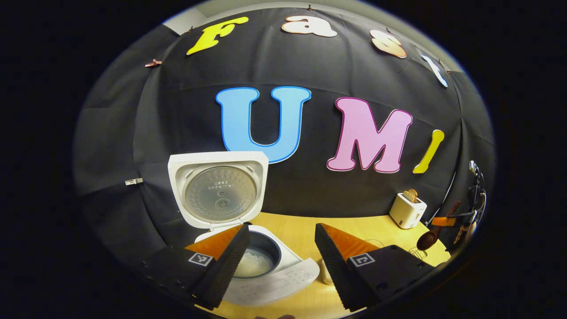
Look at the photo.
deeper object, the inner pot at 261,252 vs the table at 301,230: the table
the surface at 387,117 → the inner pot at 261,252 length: 710 mm
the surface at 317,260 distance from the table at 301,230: 204 mm
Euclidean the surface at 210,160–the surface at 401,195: 873 mm
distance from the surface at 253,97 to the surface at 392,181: 730 mm
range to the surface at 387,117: 411 mm
